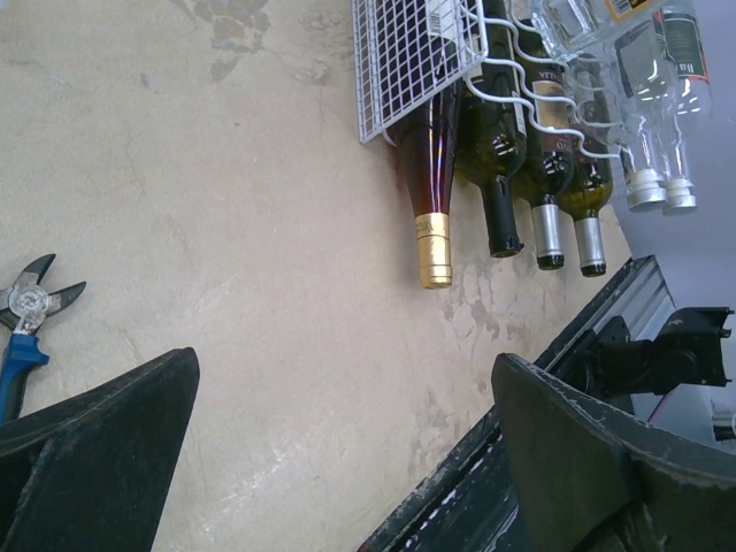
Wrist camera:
Query: What's the 3D distance the point at (671, 69) to the point at (245, 38), in metres?
Result: Close to 0.389 meters.
Query: How far into the scene is the point at (245, 38), counting from the camera, in metres?
Result: Close to 0.408 meters.
Query: Need the farther of the point at (639, 368) and the point at (100, 352) from the camera.
Result: Probably the point at (639, 368).
Query: What's the depth to the point at (645, 251), in metres?
Result: Maybe 0.819 meters.
Query: What depth would a depth sensor at the camera report for the point at (671, 69), in metres?
Result: Somewhere near 0.461 meters.
